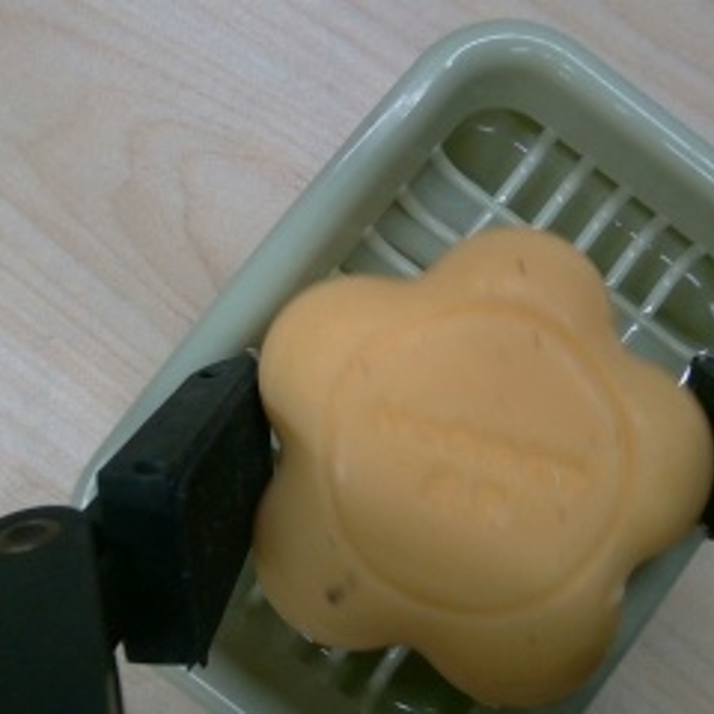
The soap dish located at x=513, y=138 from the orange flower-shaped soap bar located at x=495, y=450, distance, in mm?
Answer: 73
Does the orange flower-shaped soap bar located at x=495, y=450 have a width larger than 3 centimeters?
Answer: yes
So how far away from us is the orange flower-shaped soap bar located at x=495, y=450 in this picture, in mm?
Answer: 72
